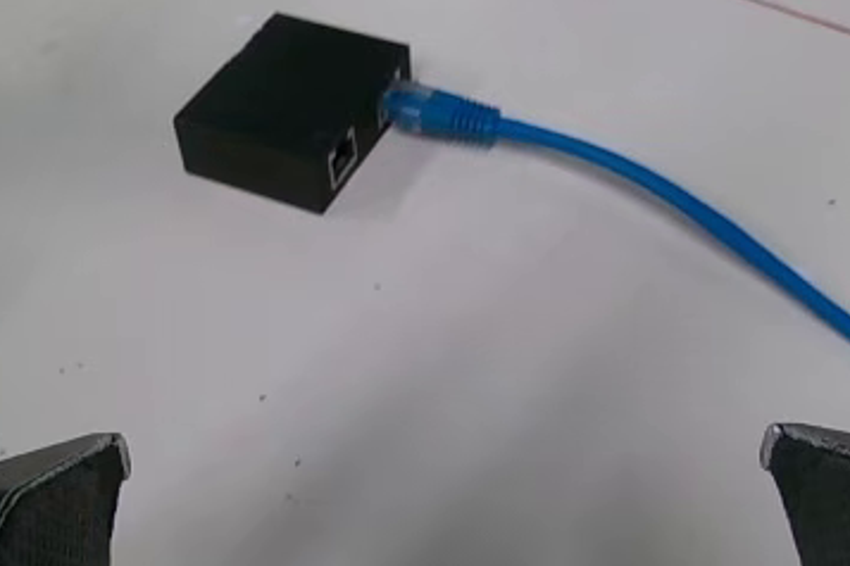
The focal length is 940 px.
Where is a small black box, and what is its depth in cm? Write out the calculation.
Position in the image: (284, 122)
Edges: (211, 82), (379, 135)
Apparent size = √((379 − 211)² + (135 − 82)²) = 176 px
Physical size ≈ 4.6 cm
Distance = focal length × physical size / apparent size = 940 × 4.6 / 176 = 24.6 cm
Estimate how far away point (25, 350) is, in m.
0.218
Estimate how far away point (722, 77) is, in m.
0.258
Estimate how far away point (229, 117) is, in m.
0.237
